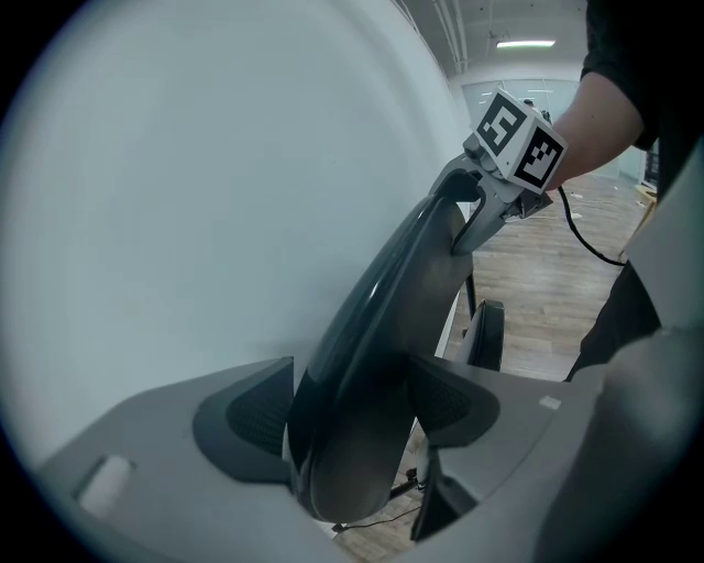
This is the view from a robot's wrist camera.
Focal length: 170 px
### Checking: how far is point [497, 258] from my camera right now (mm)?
1144 millimeters.

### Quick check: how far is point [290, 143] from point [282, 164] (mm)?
24 millimeters.

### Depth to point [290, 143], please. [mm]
117 millimeters.

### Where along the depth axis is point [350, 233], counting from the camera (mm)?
177 millimeters.

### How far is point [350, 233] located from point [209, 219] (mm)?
129 millimeters.

